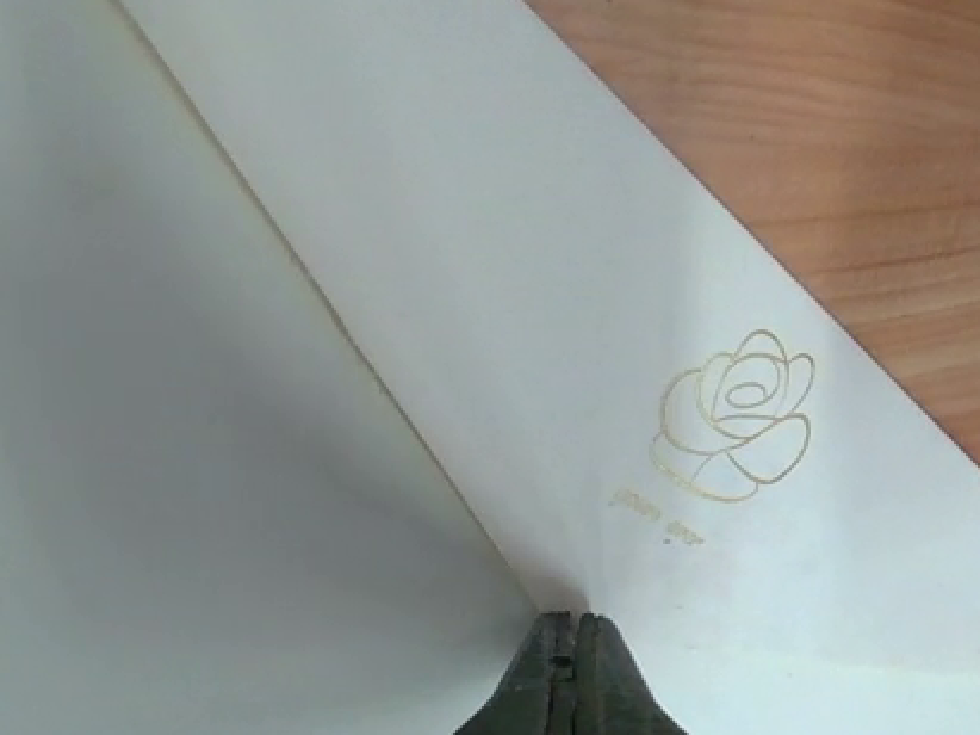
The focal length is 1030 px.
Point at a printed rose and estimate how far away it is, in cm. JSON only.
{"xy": [728, 452], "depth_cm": 14.9}
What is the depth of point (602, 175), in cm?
12.0
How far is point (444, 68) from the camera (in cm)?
10.8
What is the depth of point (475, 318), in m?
0.123
